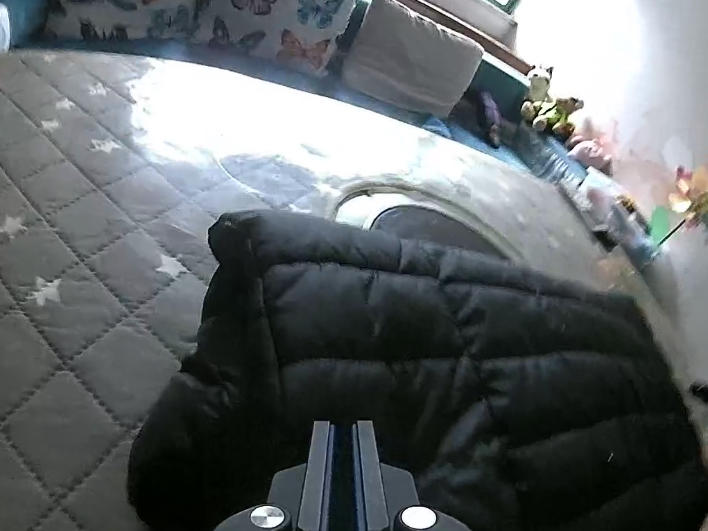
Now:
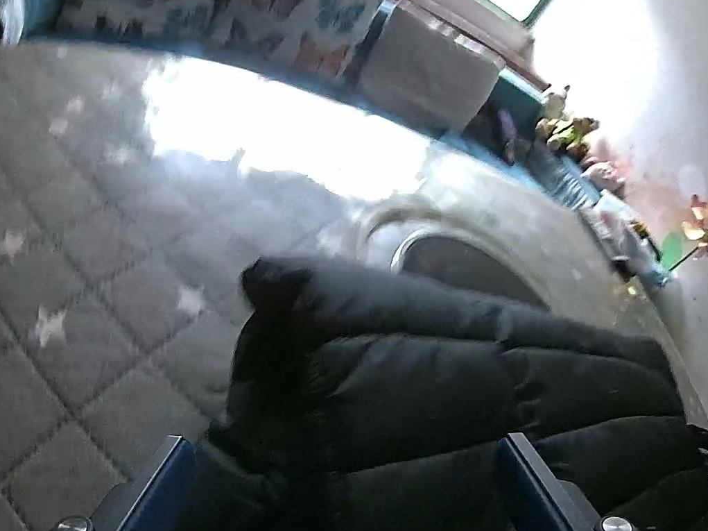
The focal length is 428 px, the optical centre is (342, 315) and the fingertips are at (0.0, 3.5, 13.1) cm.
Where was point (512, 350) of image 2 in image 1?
[453, 285]
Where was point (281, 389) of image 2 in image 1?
[236, 317]
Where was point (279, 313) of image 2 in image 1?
[236, 259]
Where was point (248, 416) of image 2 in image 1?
[210, 341]
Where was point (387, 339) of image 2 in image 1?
[324, 267]
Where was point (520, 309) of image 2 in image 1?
[469, 256]
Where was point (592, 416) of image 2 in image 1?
[538, 347]
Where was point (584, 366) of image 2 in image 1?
[531, 304]
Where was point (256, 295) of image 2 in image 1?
[217, 246]
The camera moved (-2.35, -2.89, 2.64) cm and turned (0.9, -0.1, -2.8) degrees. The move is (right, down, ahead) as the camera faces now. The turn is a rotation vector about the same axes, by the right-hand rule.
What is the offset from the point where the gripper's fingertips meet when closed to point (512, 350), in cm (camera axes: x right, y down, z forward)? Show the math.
Match in image 1: (453, 285)
Lens distortion: too large to triangulate
Depth ≈ 24.1 cm
Right of the camera ≈ 10.2 cm
Down from the camera ≈ 2.1 cm
Offset = (right, down, depth) - fingertips = (10.2, 2.1, 24.1) - (0.0, 3.5, 13.1) = (10.2, -1.4, 11.0) cm
Would closing now pinch that exact spot? no
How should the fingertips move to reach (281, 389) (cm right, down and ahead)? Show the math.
Match in image 1: (236, 317)
Lens distortion: small
Corrected for the turn = (236, 317) rotated by (-0.9, 0.1, 2.8) degrees = (237, 319)
Shift in y = 319 - 389 = -70 px
Pixels from centre = 319 - 315 = 4 px
Depth = (focal length × move down - pixels from centre × move ahead) / shift = (428 × (-2.89) - 4 × 2.64) / (-70) = (-1236.92 - 10.56) / (-70) = -1247.48 / (-70) = 17.8 cm
Right of the camera = (x - centre x) × depth / focal length = (281 - 342) × 17.8 / 428 = -2.5 cm
Down from the camera = (y - centre y) × depth / focal length = (389 - 315) × 17.8 / 428 = 3.1 cm
Offset = (right, down, depth) - fingertips = (-2.5, 3.1, 17.8) - (0.0, 3.5, 13.1) = (-2.5, -0.4, 4.7) cm
Would closing now pinch that exact spot? no
